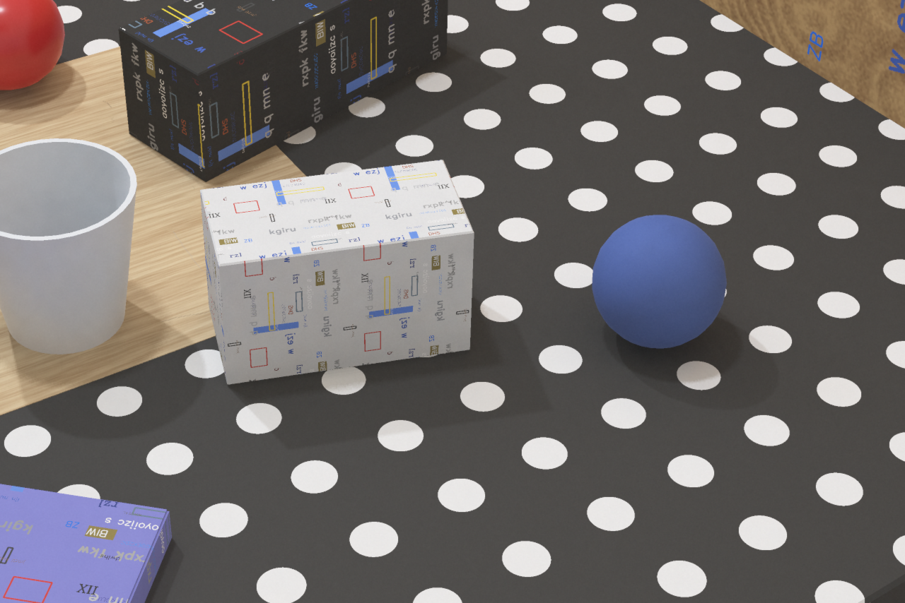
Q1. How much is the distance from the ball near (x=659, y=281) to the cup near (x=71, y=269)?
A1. About 28.1 centimeters

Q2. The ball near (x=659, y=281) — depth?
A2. About 91.9 centimeters

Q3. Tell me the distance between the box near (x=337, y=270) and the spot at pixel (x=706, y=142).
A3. About 29.7 centimeters

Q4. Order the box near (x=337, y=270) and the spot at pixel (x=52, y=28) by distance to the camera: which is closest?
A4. The box near (x=337, y=270)

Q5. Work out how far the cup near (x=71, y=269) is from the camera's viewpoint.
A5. About 90.8 centimeters

